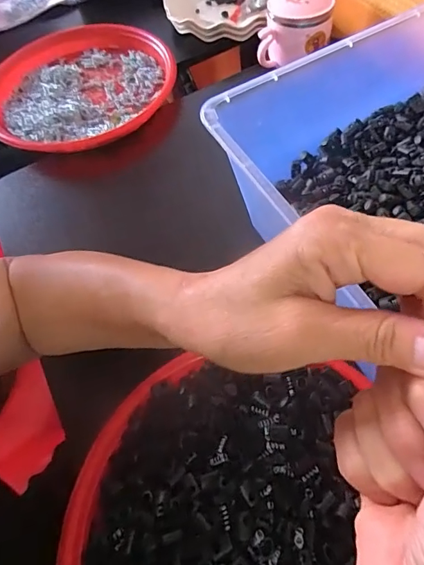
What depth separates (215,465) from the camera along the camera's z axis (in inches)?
12.63

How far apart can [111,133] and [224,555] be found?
40.2 cm

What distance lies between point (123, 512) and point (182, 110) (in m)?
0.414

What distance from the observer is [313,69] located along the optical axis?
1.100 feet

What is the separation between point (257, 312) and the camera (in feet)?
0.564

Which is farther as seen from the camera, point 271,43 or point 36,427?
point 36,427

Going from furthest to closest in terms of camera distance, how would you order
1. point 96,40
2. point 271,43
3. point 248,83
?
point 96,40 → point 271,43 → point 248,83

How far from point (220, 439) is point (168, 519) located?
5.5 centimetres

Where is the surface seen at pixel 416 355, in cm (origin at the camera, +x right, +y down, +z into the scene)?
(7.4, 2.4, 15.7)

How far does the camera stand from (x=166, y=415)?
1.126 ft

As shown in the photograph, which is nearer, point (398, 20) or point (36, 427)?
point (398, 20)

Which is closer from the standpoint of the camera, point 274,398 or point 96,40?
point 274,398

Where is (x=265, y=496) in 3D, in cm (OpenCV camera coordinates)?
(3.7, 13.4, 31.4)

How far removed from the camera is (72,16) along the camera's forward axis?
666 millimetres

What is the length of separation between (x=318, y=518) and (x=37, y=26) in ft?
2.482

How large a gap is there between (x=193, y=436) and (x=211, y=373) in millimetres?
44

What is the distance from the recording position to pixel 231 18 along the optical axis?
553 mm

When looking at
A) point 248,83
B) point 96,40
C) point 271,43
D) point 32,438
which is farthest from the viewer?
point 32,438

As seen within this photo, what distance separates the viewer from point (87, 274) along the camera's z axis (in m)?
0.290

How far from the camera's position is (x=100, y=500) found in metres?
0.331

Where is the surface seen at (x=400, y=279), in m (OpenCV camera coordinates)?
(0.070, -0.002, 0.158)

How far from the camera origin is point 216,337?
0.612 feet

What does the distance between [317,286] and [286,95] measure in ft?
0.769
